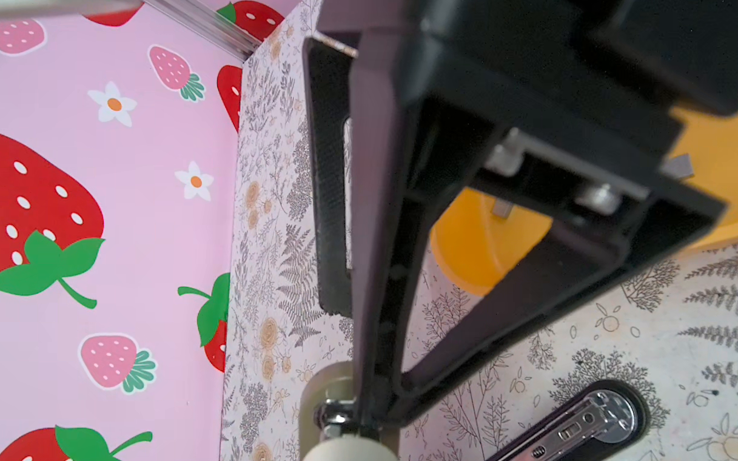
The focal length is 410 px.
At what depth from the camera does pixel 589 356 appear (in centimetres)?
26.7

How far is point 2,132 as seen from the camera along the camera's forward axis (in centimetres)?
50.0

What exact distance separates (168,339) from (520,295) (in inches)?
23.50

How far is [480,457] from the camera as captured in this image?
11.70 inches

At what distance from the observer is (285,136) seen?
0.604 meters

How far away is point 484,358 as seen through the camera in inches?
3.83

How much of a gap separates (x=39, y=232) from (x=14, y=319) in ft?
0.342

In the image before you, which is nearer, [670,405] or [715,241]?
[715,241]

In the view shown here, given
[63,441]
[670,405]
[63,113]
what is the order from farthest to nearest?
[63,113] > [63,441] > [670,405]

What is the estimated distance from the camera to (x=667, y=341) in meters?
0.242

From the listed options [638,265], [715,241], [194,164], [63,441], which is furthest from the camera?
[194,164]

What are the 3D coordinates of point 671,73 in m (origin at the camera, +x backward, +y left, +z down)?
(-0.060, -0.042, -0.020)

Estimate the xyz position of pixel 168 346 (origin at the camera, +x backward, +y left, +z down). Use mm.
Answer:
(-568, 293, 159)

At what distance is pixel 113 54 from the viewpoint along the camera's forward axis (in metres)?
0.629

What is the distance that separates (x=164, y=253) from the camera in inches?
23.59

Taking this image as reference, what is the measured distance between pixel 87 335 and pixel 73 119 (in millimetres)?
280

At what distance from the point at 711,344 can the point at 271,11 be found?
766 mm

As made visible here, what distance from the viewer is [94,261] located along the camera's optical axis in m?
0.533

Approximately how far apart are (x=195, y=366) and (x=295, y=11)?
53.1 centimetres

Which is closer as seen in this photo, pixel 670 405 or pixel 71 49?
pixel 670 405

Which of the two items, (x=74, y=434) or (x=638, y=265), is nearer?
(x=638, y=265)

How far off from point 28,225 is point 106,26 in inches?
12.37

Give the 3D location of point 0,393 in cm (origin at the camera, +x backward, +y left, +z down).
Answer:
(-42.7, 41.9, 17.3)
